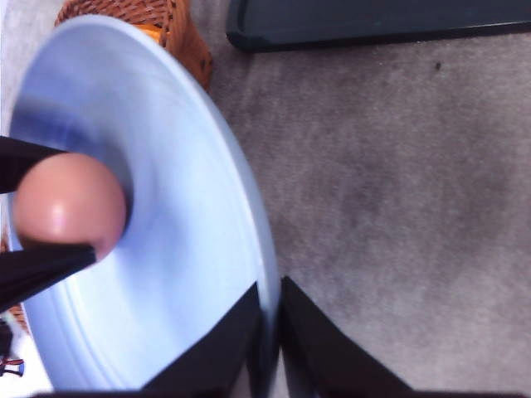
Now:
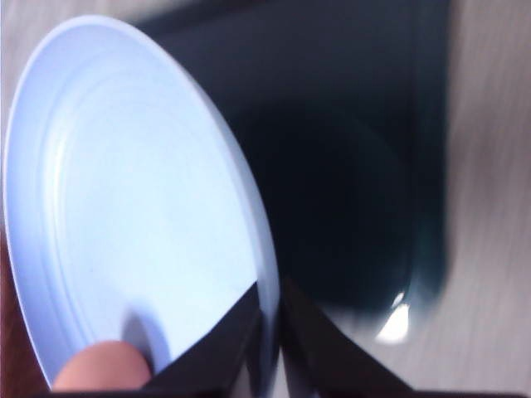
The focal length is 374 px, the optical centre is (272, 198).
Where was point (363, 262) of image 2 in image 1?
out of view
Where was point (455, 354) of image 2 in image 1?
out of view
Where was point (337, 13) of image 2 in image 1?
out of view
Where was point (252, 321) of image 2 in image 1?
on the gripper
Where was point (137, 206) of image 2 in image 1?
out of view
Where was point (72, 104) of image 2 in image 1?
out of view
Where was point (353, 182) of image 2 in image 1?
out of view
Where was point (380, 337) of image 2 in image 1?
out of view
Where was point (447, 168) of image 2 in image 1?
out of view
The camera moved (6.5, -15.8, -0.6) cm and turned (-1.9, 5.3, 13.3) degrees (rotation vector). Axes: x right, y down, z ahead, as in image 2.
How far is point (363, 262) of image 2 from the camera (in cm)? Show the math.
In image 1: out of view, so can't triangulate
Depth: about 16.3 cm
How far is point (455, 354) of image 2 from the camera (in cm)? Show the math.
In image 1: out of view, so can't triangulate
Depth: about 15.0 cm
